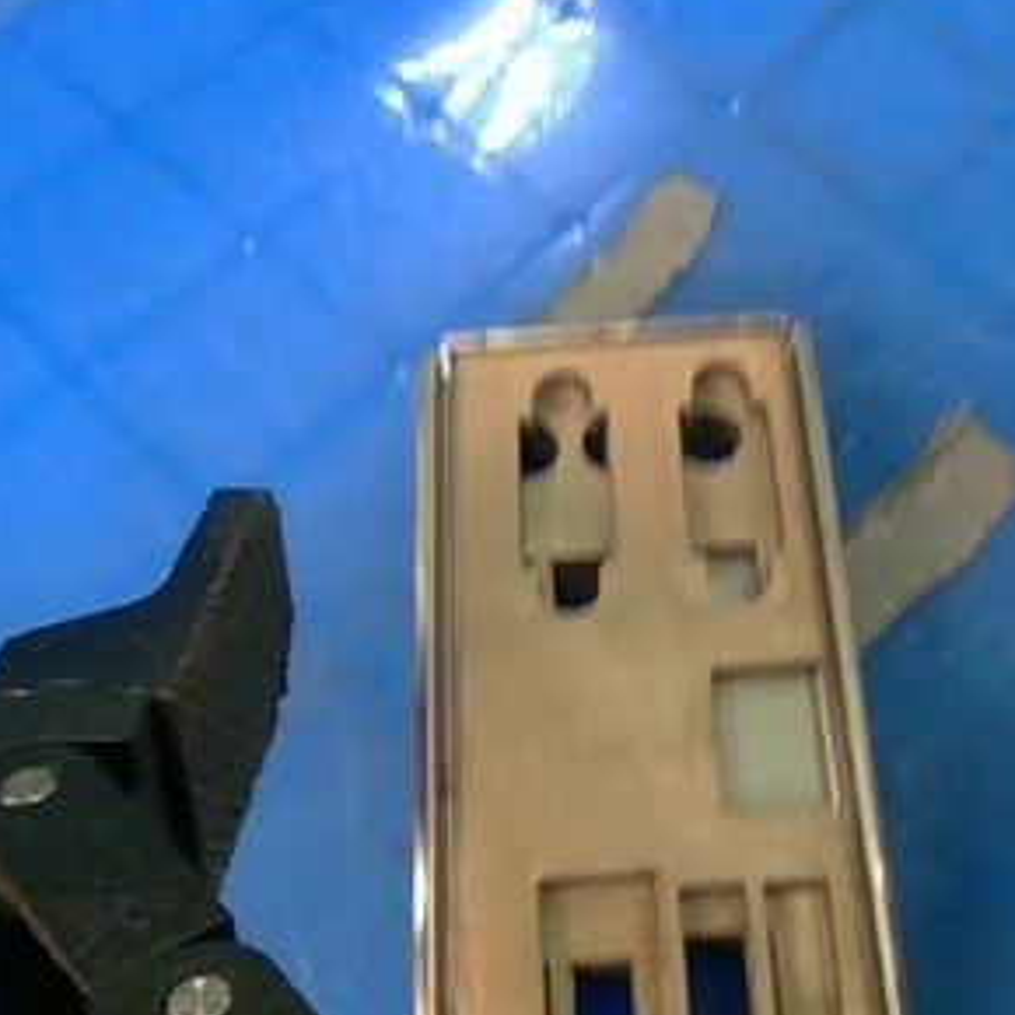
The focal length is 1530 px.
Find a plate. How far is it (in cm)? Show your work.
Location: (652, 778)
Opposite edges: (424, 761), (867, 733)
Size in pixels = √((867 - 424)² + (761 - 733)²) = 444 px
Actual size ≈ 4.8 cm
Depth = focal length · actual size / size in pixels = 1530 · 4.8 / 444 = 16.5 cm
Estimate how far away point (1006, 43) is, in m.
0.239
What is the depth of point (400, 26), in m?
0.249
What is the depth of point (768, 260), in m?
0.220
